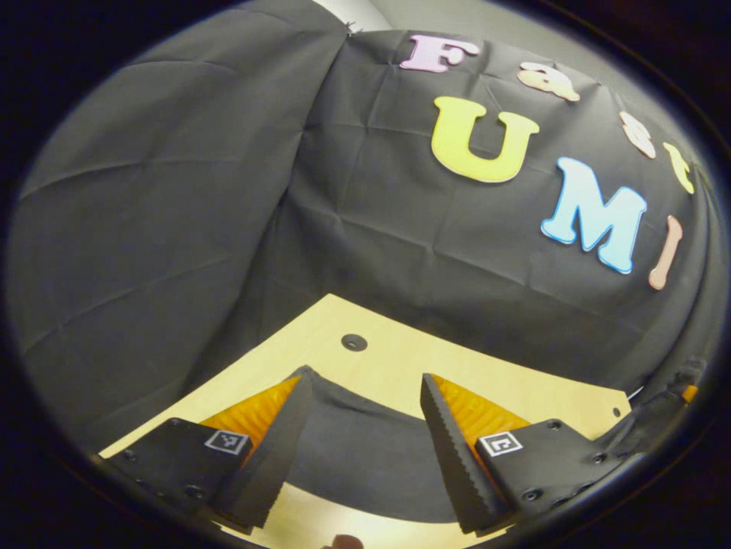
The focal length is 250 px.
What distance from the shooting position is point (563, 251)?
21.63 inches

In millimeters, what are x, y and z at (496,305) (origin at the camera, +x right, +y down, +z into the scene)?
(399, 104, 657)

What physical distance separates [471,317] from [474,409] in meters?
0.681

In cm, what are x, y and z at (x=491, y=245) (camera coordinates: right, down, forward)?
(36.8, -9.6, 64.2)

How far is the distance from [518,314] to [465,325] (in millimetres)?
176

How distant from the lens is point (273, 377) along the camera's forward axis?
13.72 inches

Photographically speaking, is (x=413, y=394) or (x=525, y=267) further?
(x=525, y=267)

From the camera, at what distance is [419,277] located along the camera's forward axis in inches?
29.58

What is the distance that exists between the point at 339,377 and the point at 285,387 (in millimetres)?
308

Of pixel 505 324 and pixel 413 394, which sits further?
pixel 505 324

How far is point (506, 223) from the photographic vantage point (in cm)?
61.0

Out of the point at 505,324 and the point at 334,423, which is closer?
the point at 334,423

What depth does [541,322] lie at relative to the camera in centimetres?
60.0

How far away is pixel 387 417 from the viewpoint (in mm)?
323

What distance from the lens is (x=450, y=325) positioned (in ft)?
2.447

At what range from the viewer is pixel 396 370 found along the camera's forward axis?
44.4 centimetres

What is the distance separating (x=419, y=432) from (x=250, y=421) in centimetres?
33.5

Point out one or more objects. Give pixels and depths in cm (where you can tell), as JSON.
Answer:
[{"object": "jeans", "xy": [643, 427]}, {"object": "pale wooden table", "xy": [399, 358], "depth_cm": 47.9}]
